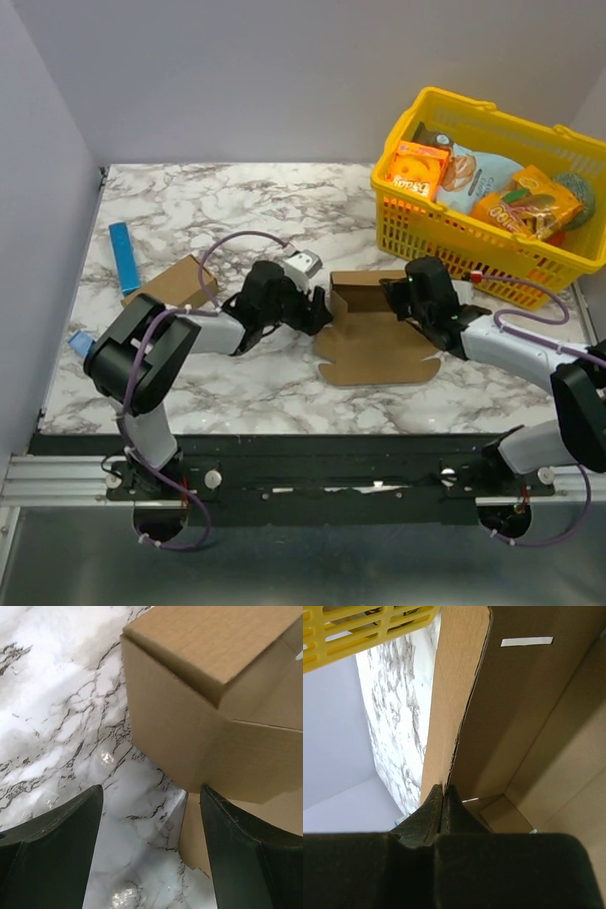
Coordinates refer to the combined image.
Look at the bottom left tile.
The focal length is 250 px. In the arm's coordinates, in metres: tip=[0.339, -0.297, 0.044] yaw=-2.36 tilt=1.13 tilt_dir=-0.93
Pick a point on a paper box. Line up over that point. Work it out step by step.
Paper box: at (175, 727)
Spot straight below the gripper: (142, 795)
Gap right in the picture ≈ 0.002 m
Gap up in the picture ≈ 0.026 m
Picture right, in the arm's axes = (cos(yaw), sin(yaw)) = (cos(-2.36), sin(-2.36)) = (-0.710, -0.704)
Picture up, in the arm's axes = (-sin(yaw), cos(yaw)) = (0.704, -0.710)
Move = gap right · picture right + gap up · picture up = 0.002 · (-0.710, -0.704) + 0.026 · (0.704, -0.710) = (0.017, -0.020) m
Target = tip + move = (0.339, -0.297) + (0.017, -0.020) = (0.356, -0.317) m
Distance to move = √(0.017² + (-0.020)²) = 0.026 m
Lined up before moving (within 0.02 m)? 0.026 ≥ 0.02, so no
